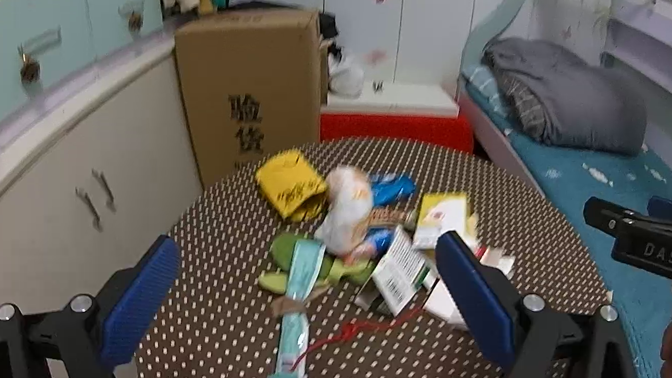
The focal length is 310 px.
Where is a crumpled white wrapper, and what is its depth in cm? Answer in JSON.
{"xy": [345, 209], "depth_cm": 30.6}
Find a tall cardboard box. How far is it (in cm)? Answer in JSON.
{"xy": [247, 92], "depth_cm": 96.0}
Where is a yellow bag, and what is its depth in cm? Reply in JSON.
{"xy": [290, 190], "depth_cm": 37.0}
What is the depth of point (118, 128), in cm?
67.2
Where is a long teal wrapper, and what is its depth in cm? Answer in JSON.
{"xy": [299, 312], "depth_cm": 25.0}
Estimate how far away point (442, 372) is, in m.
0.204
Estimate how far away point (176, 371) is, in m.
0.209
